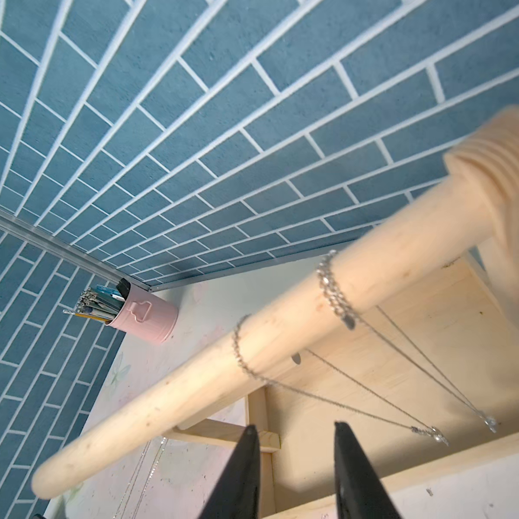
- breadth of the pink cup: 11.3 cm.
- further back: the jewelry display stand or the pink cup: The pink cup.
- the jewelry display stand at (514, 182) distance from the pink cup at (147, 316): 66.6 cm.
